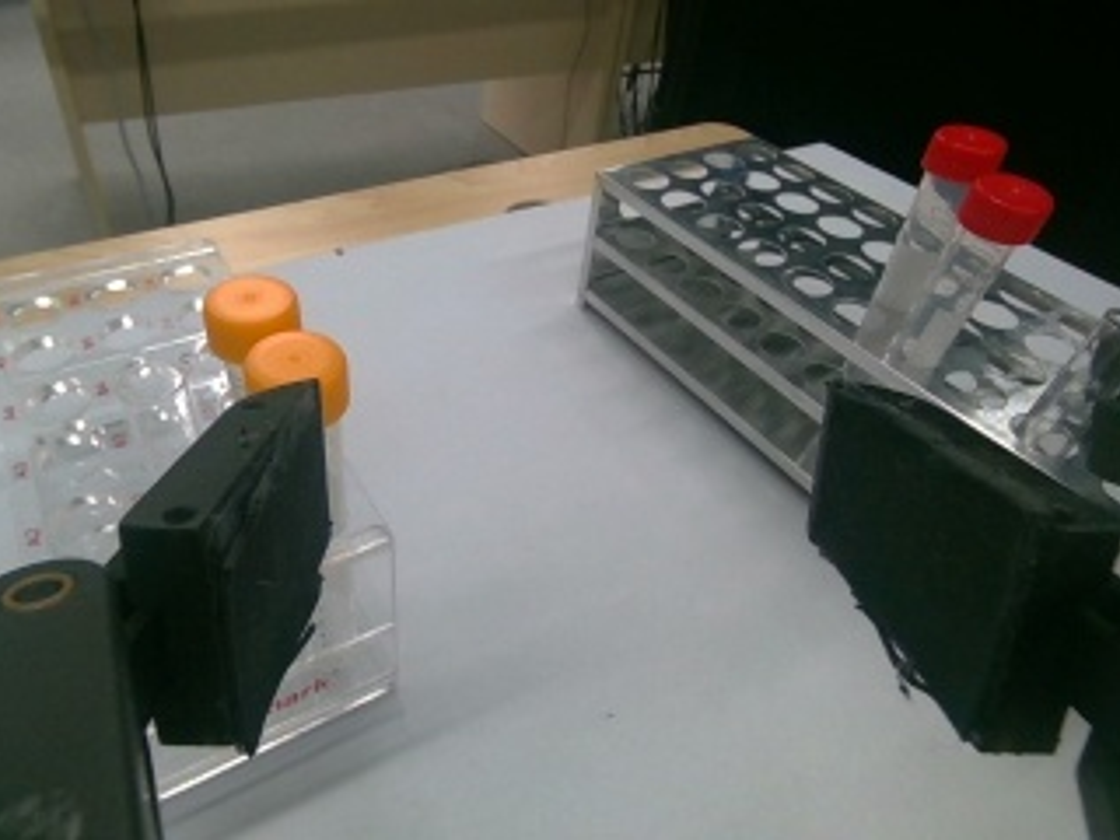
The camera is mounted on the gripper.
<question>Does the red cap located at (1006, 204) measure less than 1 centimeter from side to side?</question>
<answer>No.</answer>
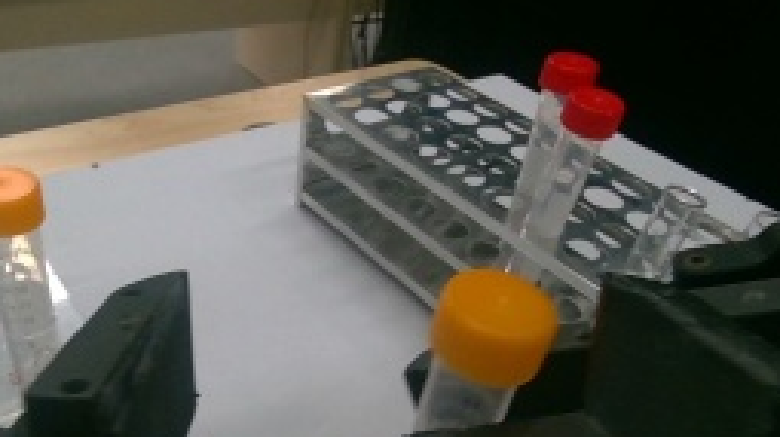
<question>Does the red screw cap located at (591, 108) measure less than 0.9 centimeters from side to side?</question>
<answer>No.</answer>
